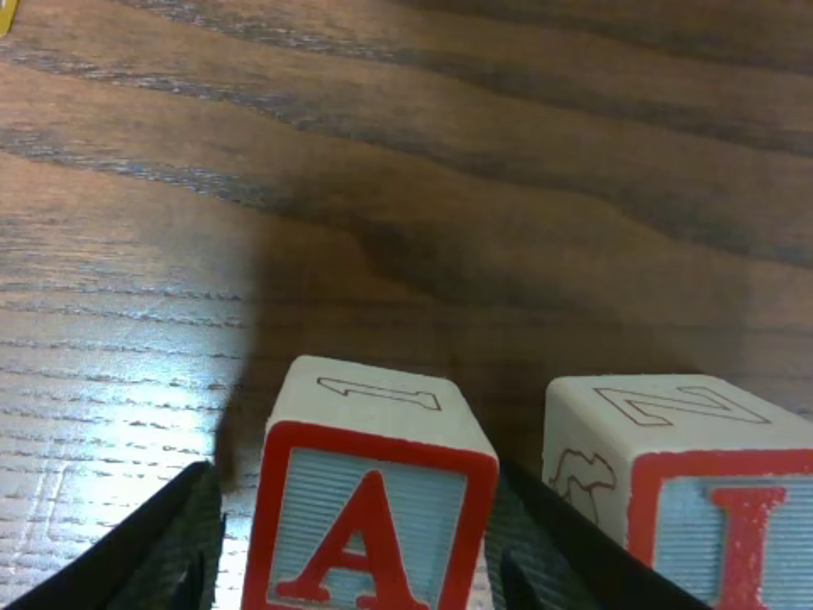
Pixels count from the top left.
To aim the arm at the white cube at <378, 463>, jog it 0 inches right and 1 inch up.
Looking through the camera, the white cube at <378, 463> is about 3 inches away.
